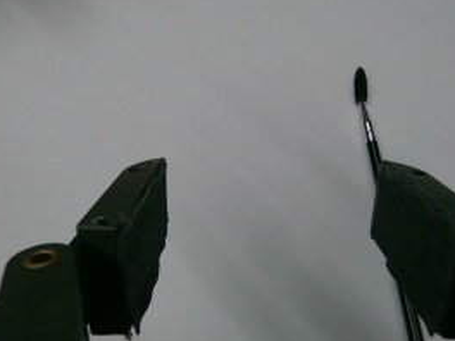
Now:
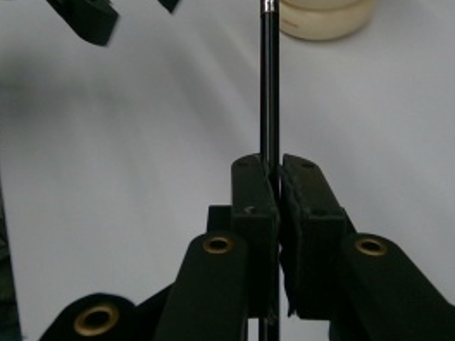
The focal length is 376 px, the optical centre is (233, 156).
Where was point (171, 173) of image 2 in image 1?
out of view
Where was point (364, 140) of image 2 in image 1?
[179, 20]
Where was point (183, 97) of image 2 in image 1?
[4, 32]
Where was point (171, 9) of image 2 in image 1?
moved
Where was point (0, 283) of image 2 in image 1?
out of view
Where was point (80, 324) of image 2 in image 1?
on the gripper
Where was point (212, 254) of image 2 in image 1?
on the gripper
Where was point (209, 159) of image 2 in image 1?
[33, 75]
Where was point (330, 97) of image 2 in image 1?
out of view
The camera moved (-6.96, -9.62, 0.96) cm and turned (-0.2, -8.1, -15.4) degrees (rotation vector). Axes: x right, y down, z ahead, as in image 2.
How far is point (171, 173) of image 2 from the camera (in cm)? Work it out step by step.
Same point in image 1: out of view, so can't triangulate
Depth: about 28.4 cm
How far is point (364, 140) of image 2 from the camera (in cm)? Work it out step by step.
Same point in image 1: (179, 20)
Lens distortion: small
With the camera's turn undone = (179, 20) rotated by (0.2, 8.1, 15.4) degrees = (270, 17)
Parallax in y = 17 - 140 = -123 px
Pixels from centre = 17 - 156 = -139 px
Depth = (focal length * move down - pixels from centre * move ahead) / parallax = (376 * (-9.62) - (-139) * 0.96) / (-123) = (-3617.12 - (-133.44)) / (-123) = -3483.68 / (-123) = 28.3 cm
